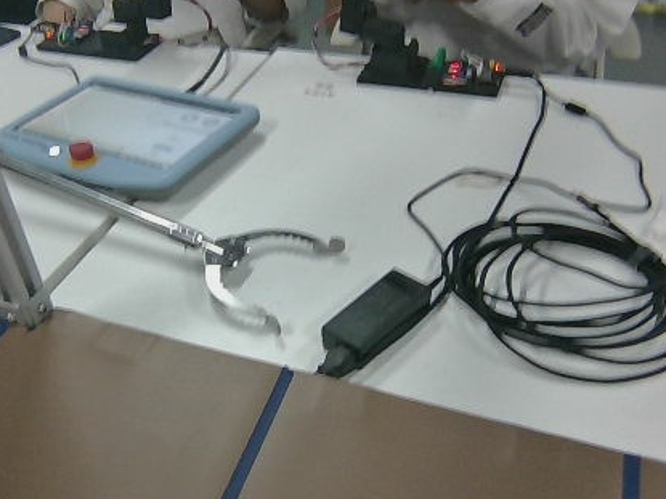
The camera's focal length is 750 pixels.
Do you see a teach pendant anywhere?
yes
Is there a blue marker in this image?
no
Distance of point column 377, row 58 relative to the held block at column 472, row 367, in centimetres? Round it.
I can't see the held block here.
